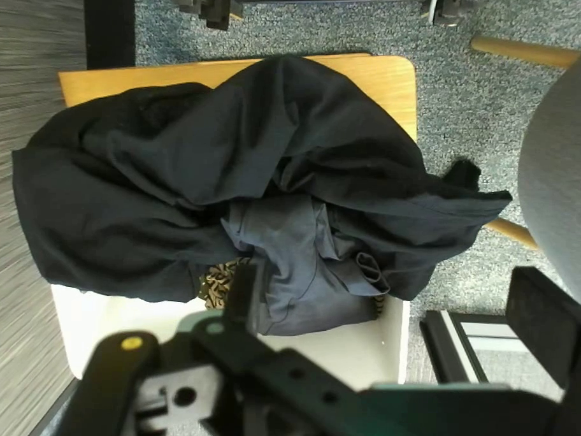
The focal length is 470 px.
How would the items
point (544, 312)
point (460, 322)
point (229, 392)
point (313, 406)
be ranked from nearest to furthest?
1. point (313, 406)
2. point (229, 392)
3. point (544, 312)
4. point (460, 322)

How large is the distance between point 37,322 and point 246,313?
92.8 centimetres

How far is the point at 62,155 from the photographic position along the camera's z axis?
1.259ft

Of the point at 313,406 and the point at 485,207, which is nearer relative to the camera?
the point at 313,406

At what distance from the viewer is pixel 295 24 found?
122.9cm

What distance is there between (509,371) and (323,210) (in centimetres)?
119.3

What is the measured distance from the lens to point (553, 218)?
0.612 meters

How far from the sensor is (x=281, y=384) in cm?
8.7

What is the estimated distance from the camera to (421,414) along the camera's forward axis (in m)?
0.087

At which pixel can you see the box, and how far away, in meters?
(346, 354), 0.571 meters

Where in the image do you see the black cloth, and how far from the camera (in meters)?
[193, 157], 0.395 meters

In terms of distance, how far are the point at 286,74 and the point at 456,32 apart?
3.299ft

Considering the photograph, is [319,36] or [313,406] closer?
[313,406]

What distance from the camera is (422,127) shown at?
1.289 metres

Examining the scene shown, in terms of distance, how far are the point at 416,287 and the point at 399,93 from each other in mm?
239

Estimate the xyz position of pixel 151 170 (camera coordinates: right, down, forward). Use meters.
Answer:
(-0.117, -0.040, 0.398)

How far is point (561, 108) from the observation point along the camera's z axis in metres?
0.657

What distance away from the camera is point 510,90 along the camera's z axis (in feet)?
4.058

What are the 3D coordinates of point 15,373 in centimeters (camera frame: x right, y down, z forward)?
(-49.7, 28.2, 85.5)
